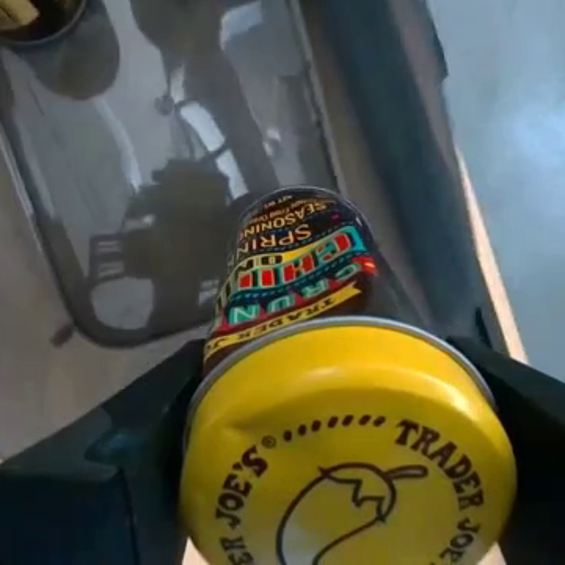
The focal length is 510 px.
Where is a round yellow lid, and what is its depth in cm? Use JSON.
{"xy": [349, 463], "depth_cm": 6.6}
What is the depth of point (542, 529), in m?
0.070
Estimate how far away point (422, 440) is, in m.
0.065
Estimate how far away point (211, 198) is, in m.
0.206
